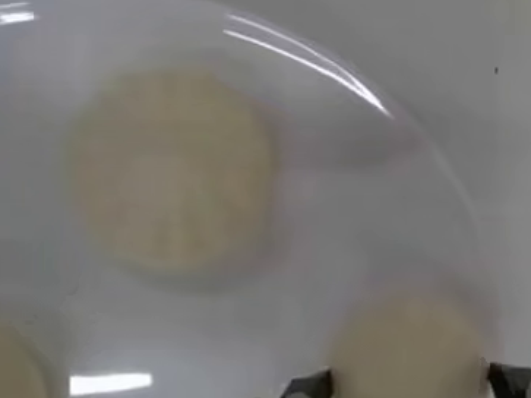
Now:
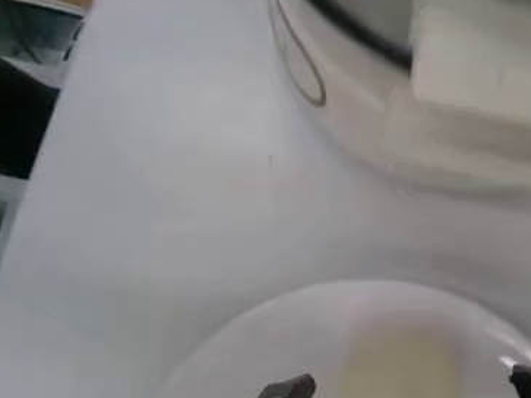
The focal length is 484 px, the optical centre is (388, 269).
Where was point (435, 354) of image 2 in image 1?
[255, 116]
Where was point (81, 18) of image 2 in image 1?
out of view
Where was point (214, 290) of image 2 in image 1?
out of view
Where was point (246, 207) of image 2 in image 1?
out of view
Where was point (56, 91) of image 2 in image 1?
out of view
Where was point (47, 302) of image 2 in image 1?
out of view
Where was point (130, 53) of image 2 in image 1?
out of view
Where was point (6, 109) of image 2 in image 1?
out of view
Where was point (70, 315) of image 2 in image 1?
out of view
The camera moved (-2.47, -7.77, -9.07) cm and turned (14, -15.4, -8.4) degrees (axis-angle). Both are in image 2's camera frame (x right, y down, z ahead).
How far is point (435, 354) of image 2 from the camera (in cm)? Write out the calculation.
In image 1: (255, 116)
Lens distortion: small
Corrected for the turn = (255, 116) rotated by (-14, 15.4, 8.4) degrees = (405, 235)
Parallax in y = 235 - 354 = -119 px
Pixels from centre = 235 - 269 = -34 px
Depth = (focal length · move down - pixels from centre · move ahead) / parallax = (484 · (-7.77) - (-34) · (-9.07)) / (-119) = (-3760.68 - 308.38) / (-119) = -4069.06 / (-119) = 34.2 cm
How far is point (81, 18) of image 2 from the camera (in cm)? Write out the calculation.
In image 1: out of view, so can't triangulate
Depth ≈ 88.6 cm
